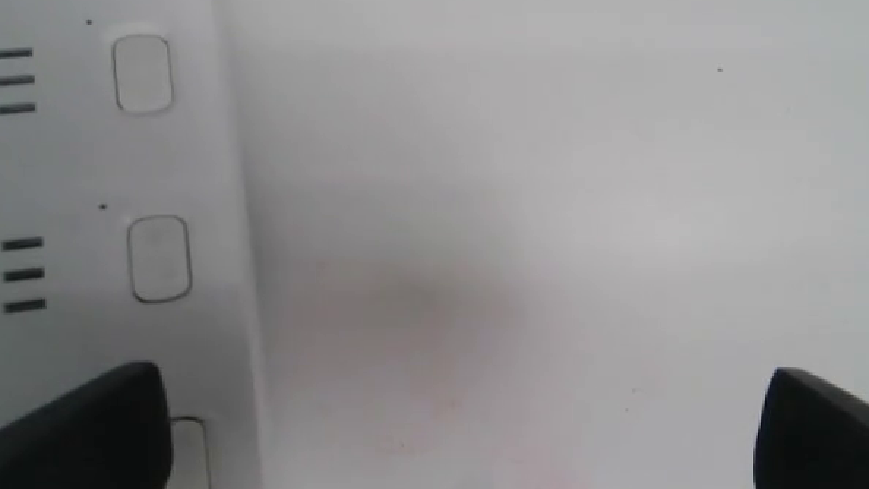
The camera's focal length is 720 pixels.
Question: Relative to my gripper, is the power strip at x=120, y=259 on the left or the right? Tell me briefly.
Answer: For alignment with the power strip at x=120, y=259, the direction of travel is left.

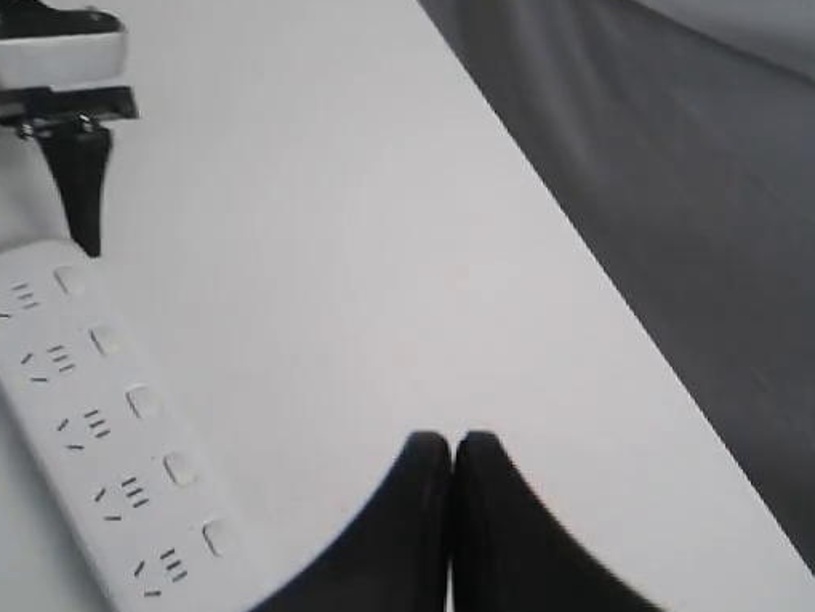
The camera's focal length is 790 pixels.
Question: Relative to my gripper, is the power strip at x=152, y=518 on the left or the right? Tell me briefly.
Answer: For alignment with the power strip at x=152, y=518, the direction of travel is left.

